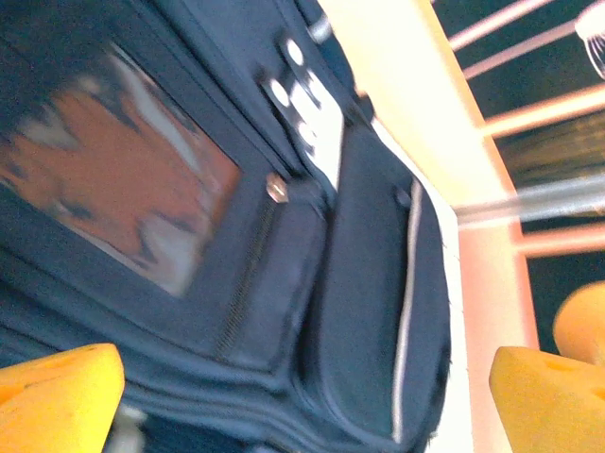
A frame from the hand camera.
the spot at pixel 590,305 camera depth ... 64 centimeters
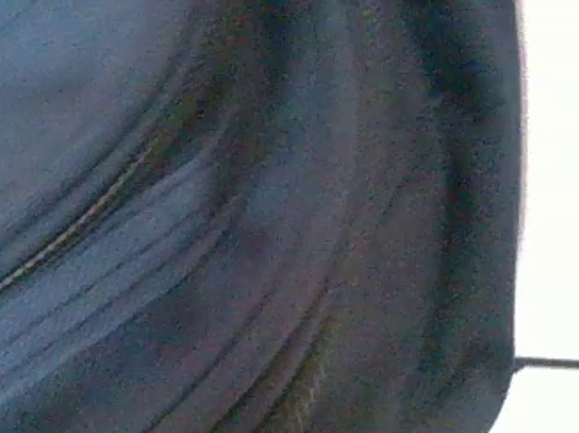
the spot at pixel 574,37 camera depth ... 17 centimeters
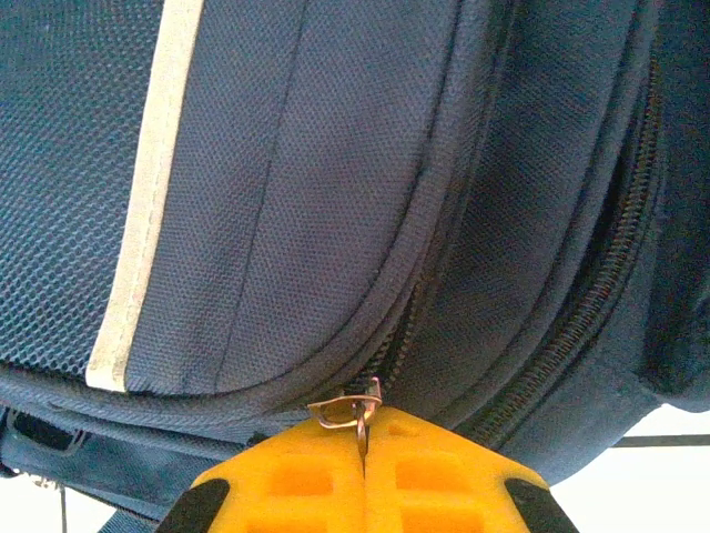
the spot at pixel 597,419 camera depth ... 12 centimeters
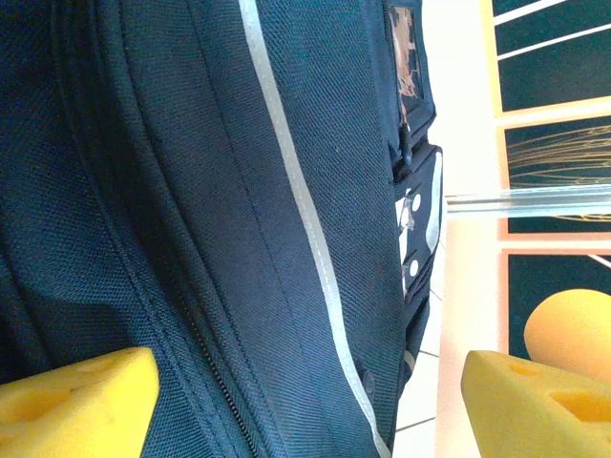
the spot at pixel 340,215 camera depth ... 17 centimeters
